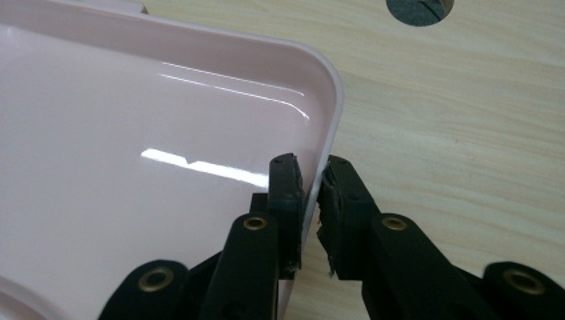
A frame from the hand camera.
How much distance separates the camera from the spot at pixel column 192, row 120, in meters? About 0.187 meters.
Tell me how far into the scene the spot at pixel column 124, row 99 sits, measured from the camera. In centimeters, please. The spot at pixel column 124, row 99 sits about 19.8 centimeters away.
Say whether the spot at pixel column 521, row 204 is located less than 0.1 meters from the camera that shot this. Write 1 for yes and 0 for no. 0
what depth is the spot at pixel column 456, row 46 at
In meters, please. 0.208 meters or so.
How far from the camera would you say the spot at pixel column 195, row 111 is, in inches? It's about 7.4 inches away.
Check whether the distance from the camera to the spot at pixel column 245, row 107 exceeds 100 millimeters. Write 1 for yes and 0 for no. 1
